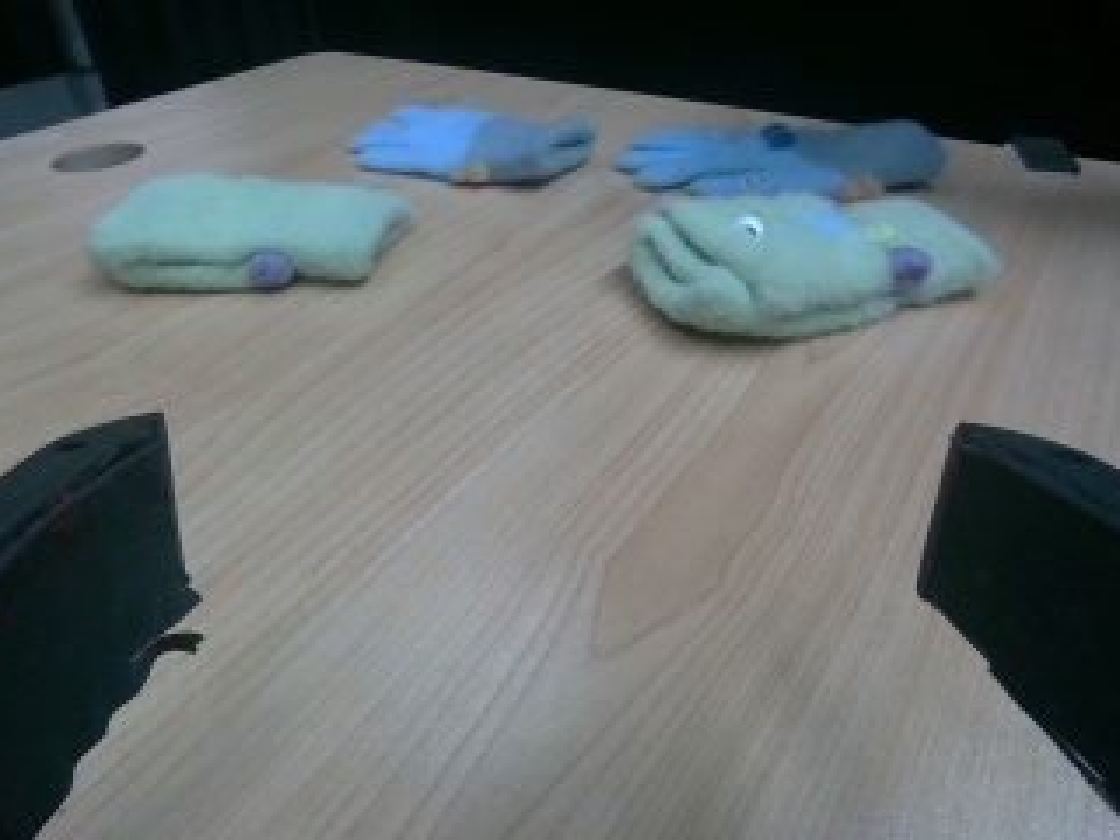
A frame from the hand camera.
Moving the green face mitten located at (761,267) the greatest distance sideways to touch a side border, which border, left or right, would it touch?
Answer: Left.
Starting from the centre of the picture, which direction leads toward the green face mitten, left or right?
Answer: Right.
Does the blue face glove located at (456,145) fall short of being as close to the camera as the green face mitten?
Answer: Yes.
